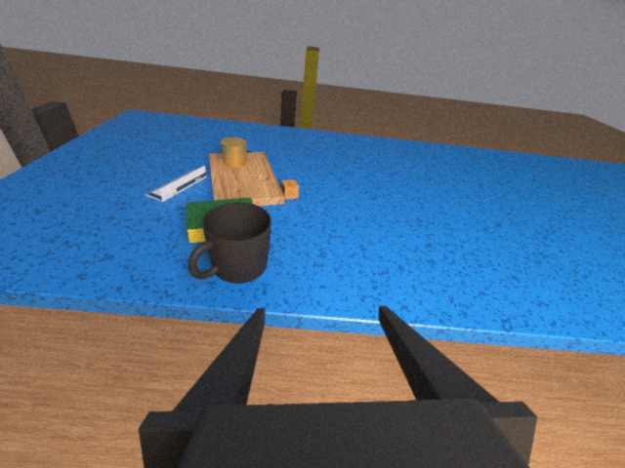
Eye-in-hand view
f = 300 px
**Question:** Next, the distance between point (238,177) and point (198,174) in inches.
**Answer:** 3.2 inches.

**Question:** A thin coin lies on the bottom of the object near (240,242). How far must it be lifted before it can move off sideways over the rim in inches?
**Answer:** 3.0 inches.

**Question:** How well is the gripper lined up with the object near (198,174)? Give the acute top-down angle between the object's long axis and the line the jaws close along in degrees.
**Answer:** 64°.

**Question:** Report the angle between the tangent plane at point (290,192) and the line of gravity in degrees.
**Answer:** 1°.

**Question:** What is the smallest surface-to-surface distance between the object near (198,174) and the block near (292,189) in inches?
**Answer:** 6.5 inches.

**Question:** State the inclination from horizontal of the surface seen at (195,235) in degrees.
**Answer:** 89°.

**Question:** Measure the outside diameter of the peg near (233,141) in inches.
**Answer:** 2.1 inches.

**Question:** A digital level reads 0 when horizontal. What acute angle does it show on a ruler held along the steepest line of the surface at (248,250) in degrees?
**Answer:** 88°.

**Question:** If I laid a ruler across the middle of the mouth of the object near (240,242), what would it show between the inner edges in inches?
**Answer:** 3.3 inches.

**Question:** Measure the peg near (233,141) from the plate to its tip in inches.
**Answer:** 1.8 inches.

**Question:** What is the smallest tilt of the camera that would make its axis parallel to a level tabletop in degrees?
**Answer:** 38°.

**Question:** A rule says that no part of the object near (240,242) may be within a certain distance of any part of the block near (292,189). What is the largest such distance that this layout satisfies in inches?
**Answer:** 6.0 inches.

